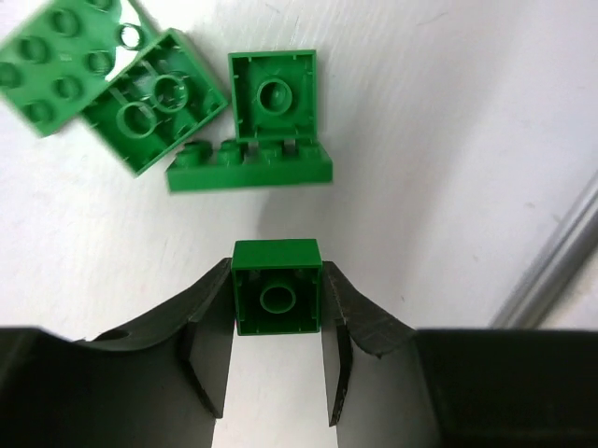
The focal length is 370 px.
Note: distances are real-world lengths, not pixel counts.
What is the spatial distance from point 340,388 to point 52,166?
0.16 meters

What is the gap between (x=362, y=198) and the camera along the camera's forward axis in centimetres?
18.1

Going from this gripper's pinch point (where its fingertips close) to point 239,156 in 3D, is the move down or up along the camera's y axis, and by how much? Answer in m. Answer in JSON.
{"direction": "up", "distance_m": 0.045}

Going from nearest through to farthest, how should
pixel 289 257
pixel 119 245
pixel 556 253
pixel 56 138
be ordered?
pixel 289 257 < pixel 56 138 < pixel 119 245 < pixel 556 253

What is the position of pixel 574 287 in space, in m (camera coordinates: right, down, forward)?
(0.166, 0.036, 0.214)

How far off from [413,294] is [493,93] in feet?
0.36

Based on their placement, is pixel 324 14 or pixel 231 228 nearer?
pixel 324 14

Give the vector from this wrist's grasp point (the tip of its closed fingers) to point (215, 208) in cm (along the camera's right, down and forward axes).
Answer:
(-3.2, -2.6, 2.8)

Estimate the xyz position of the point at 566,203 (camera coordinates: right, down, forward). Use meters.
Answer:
(0.145, -0.013, 0.192)

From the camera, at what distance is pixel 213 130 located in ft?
0.53

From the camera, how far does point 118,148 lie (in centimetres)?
14.3

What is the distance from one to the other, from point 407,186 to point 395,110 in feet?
0.12

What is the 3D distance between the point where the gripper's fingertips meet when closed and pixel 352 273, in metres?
0.06

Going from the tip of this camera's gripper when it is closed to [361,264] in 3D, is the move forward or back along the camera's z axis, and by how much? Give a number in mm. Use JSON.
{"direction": "forward", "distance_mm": 48}

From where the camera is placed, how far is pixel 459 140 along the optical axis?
0.565ft

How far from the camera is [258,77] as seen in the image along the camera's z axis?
0.14 metres

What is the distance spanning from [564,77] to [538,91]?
1.2 centimetres

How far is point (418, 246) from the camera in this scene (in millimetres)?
196

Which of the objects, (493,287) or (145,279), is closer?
(145,279)

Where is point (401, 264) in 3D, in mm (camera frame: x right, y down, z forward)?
(60, 20, 200)

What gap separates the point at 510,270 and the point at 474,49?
123mm

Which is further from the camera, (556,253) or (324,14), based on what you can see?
(556,253)

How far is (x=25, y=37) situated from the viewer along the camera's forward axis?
132mm

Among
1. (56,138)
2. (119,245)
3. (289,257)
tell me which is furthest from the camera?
(119,245)

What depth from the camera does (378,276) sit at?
202 mm

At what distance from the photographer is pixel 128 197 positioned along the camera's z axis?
17.1 centimetres

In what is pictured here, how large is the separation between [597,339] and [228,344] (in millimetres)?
106
